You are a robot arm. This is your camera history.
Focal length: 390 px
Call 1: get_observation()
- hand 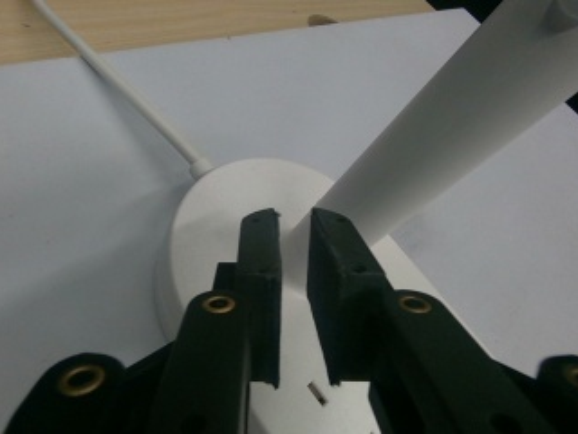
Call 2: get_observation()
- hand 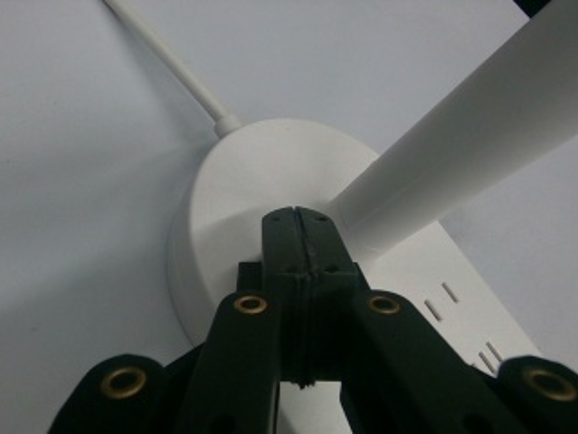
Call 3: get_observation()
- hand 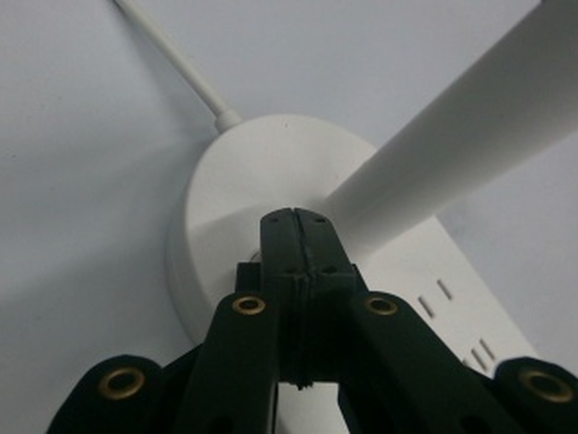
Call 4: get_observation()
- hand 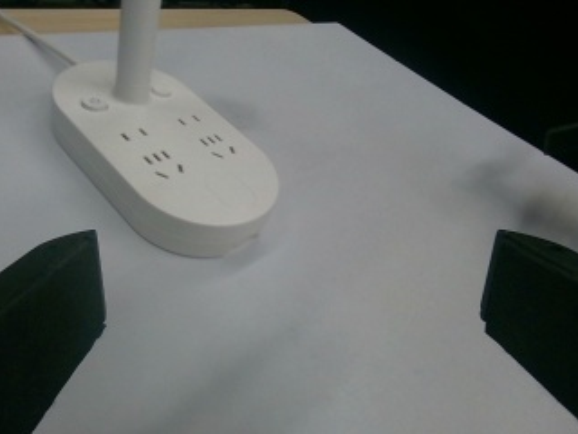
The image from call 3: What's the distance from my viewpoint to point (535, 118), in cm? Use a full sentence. The camera's distance to point (535, 118) comes out to 7 cm.
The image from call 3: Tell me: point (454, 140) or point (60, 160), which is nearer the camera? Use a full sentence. Between point (454, 140) and point (60, 160), the one more in the foreground is point (454, 140).
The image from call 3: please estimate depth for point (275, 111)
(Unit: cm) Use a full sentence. The depth of point (275, 111) is 19 cm.
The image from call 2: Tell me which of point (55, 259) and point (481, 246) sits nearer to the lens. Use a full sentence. Of point (55, 259) and point (481, 246), the lower depth value goes to point (55, 259).
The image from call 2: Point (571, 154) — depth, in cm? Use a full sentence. From where the picture was taken, point (571, 154) is about 33 cm away.
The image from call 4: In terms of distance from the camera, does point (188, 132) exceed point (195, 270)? yes
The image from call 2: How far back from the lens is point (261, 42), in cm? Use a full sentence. Point (261, 42) lies at roughly 21 cm from the camera.
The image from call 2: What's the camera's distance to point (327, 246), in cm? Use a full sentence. The range from the camera to point (327, 246) is 9 cm.
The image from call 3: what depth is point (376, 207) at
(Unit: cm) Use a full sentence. Point (376, 207) is at a depth of 9 cm.
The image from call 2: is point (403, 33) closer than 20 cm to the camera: no
